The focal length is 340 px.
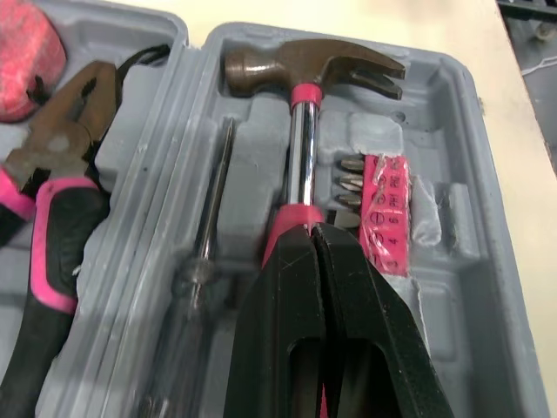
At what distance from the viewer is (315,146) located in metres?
0.13

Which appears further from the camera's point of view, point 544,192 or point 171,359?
point 544,192

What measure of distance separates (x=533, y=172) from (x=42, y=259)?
19.6 cm

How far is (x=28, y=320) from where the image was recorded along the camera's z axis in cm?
9.1

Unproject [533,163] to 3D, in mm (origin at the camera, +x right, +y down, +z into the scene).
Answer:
(118, -21, 159)

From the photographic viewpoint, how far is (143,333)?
91 mm

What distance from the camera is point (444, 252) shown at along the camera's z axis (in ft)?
0.38

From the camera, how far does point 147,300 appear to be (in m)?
0.10

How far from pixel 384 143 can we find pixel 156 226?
0.09m

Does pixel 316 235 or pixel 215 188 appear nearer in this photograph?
pixel 316 235

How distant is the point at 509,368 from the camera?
0.314 feet

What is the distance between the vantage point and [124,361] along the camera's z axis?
8.6 centimetres

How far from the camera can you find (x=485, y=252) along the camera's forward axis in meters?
0.11

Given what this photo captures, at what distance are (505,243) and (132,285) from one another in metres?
0.12

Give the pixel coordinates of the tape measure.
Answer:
(26, 57)

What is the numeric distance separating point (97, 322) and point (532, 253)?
15.8 cm

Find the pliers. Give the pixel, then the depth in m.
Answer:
[52, 200], 0.103 m

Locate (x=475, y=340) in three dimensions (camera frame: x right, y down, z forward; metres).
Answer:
(0.062, 0.042, 0.109)

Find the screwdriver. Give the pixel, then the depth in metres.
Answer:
(210, 219), 0.112 metres

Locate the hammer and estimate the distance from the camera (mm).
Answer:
[300,131], 127 mm

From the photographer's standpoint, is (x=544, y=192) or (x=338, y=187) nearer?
(x=338, y=187)
